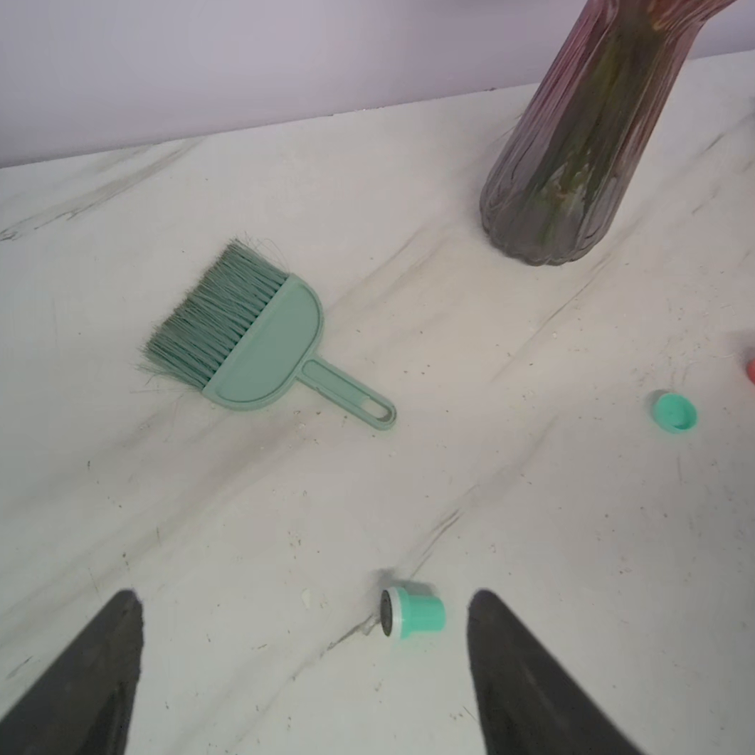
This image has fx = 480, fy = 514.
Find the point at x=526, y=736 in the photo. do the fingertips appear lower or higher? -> higher
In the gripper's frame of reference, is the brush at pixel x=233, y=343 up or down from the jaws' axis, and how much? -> 3.1in down
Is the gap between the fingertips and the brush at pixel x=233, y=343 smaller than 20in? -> yes
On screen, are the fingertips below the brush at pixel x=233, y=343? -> yes
